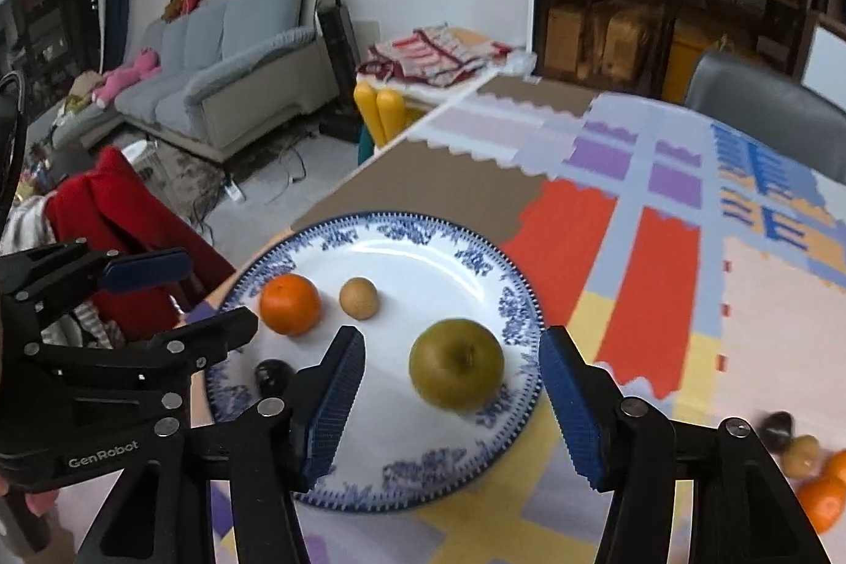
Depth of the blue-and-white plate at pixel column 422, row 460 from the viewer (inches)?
6.4 inches

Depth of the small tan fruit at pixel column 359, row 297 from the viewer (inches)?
8.9 inches

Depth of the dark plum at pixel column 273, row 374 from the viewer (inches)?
7.1 inches

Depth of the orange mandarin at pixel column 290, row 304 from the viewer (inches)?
8.2 inches

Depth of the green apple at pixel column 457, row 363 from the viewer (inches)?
6.6 inches

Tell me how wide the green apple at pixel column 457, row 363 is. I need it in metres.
0.047 metres

